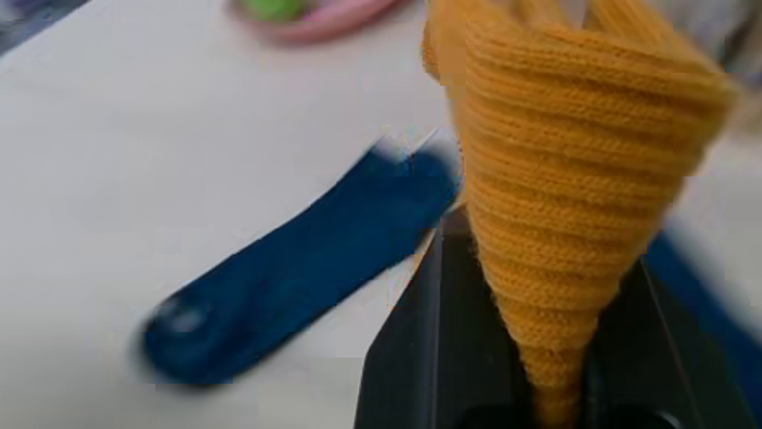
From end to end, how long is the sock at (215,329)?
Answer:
Approx. 194 mm.
